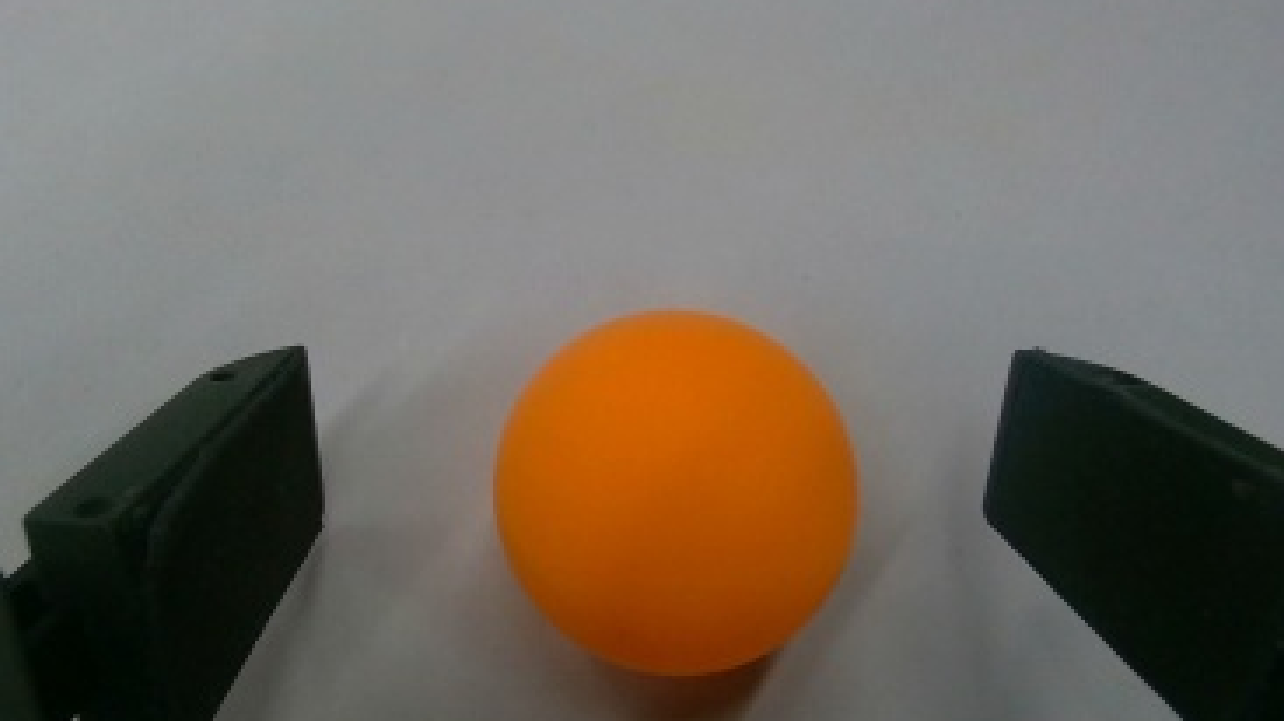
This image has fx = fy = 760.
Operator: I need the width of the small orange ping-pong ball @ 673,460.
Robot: 0.037 m
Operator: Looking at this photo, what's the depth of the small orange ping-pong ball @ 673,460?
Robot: 0.073 m
